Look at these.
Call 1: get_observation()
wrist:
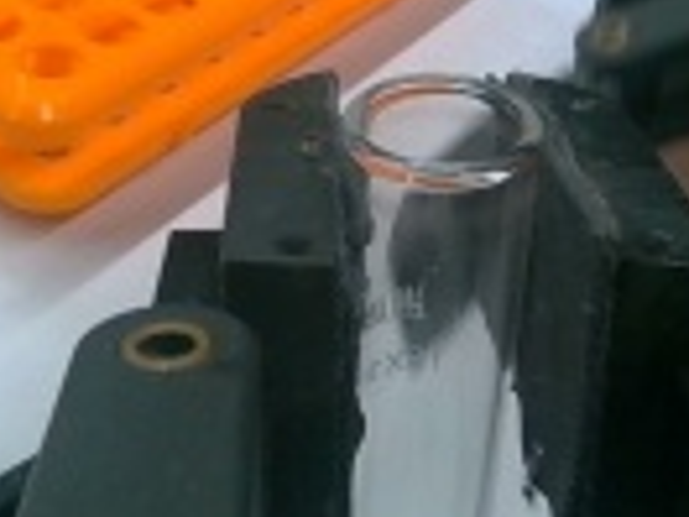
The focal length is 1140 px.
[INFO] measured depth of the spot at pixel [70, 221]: 314 mm
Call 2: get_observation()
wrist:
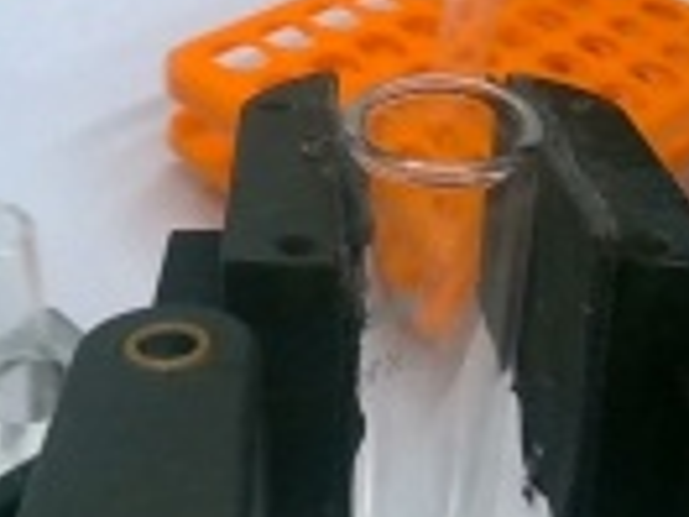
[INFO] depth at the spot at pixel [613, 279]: 80 mm
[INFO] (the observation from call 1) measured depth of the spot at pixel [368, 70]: 390 mm
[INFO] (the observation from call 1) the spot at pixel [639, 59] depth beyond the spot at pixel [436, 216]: 63 mm
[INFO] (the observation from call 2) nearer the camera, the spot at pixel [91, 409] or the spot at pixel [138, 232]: the spot at pixel [91, 409]
